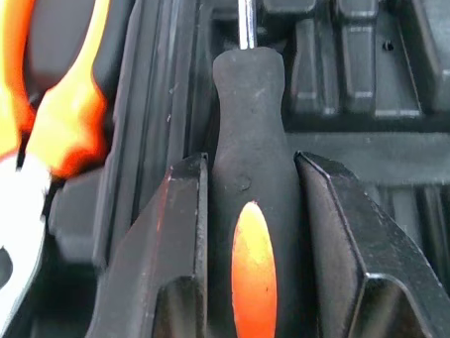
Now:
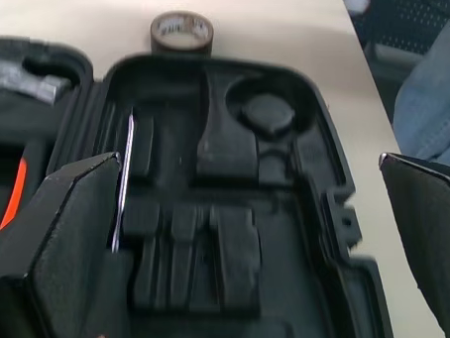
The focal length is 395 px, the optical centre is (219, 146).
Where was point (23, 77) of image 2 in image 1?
out of view
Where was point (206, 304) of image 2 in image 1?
[400, 109]
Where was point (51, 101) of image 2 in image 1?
out of view
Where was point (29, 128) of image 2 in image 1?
out of view
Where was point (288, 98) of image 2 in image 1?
out of view
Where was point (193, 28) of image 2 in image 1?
out of view
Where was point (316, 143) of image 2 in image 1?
out of view
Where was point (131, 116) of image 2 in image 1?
out of view
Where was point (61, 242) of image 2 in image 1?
on the gripper
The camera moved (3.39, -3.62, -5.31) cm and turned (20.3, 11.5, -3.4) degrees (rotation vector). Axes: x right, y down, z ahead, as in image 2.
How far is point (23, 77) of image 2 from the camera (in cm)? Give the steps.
Same point in image 1: out of view, so can't triangulate
Depth by eye ≈ 24.0 cm
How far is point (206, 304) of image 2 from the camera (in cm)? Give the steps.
Same point in image 1: (400, 109)
Lens distortion: small
Without the rotation = (400, 109) rotated by (-20.3, -11.5, 3.4) degrees = (312, 258)
Parallax in x = 312 - 206 = 106 px
Pixels from centre = 312 - 219 = 93 px
Depth = (focal length * move right - pixels from centre * move ahead) / parallax = (395 * 3.39 - 93 * (-5.31)) / 106 = (1339.05 - (-493.83)) / 106 = 1832.88 / 106 = 17.3 cm
